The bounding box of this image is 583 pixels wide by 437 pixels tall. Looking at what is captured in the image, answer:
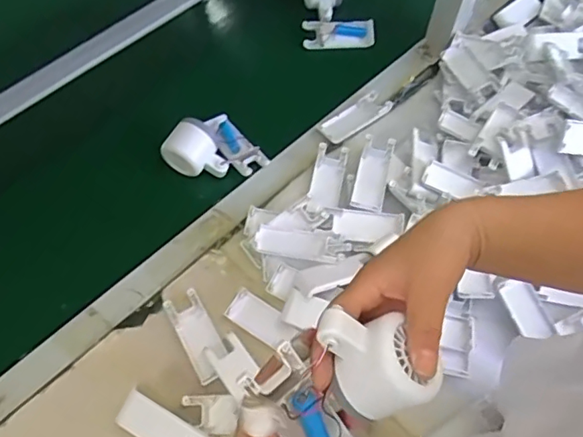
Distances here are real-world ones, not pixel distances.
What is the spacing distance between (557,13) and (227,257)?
1.983ft

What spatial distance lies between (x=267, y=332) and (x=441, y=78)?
0.427 m

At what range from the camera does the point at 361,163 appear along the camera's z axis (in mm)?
678

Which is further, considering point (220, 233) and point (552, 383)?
point (220, 233)

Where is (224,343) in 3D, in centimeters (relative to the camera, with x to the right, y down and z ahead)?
(-7.4, 13.7, 57.7)

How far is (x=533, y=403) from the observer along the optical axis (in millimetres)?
339

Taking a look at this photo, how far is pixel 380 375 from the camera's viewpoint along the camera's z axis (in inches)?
12.22

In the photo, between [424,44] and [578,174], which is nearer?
[578,174]

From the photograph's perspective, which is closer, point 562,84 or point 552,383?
point 552,383

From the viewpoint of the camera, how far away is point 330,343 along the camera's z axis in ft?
1.034

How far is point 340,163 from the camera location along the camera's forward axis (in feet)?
2.223

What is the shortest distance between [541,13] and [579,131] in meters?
0.267

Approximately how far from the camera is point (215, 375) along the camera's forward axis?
0.561m

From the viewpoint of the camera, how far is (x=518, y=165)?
2.069 ft

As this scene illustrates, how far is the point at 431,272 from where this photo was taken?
1.118ft

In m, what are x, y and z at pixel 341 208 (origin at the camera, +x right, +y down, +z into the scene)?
(0.061, -0.013, 0.647)

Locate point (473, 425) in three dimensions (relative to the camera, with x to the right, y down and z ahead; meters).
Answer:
(0.186, 0.212, 0.538)

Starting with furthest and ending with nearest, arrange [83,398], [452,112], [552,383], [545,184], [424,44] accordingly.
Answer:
[424,44], [452,112], [545,184], [83,398], [552,383]

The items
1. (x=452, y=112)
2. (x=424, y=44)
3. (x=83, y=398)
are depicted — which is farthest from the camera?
(x=424, y=44)

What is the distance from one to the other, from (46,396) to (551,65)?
2.476 feet

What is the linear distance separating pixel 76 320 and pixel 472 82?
581 mm

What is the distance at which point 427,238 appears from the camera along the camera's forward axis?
356mm

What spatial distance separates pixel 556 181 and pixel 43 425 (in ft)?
2.076
